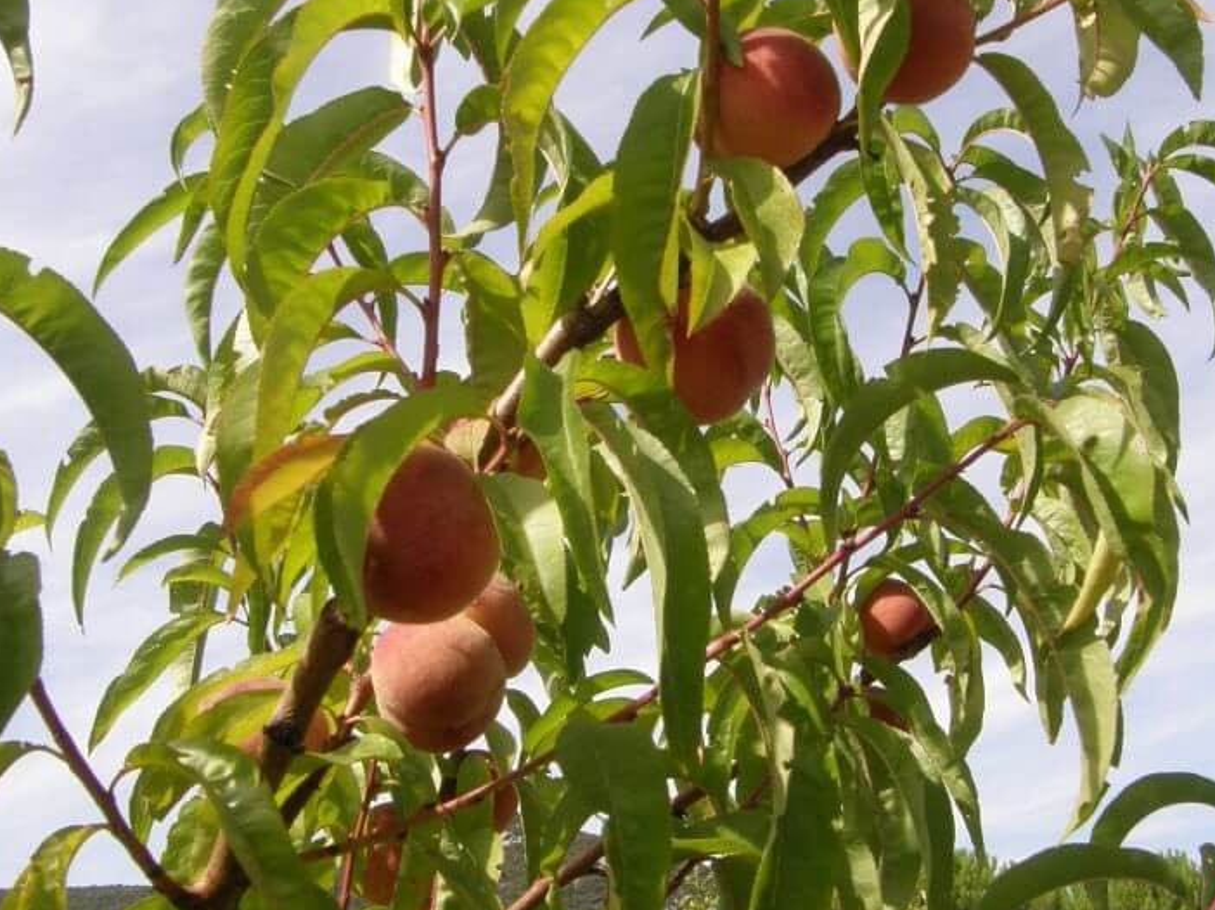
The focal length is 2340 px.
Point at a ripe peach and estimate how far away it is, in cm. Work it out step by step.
Pixel: (430, 540)
Edges: (411, 623), (449, 450)
Span in the image = √((449 − 411)² + (623 − 450)²) = 177 px
Real span ≈ 6.9 cm
Distance from the camera = focal length × real span ÷ span in the image = 2340 × 6.9 ÷ 177 = 91.2 cm
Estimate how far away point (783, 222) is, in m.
0.871
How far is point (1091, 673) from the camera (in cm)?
100.0
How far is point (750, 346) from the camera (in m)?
1.011
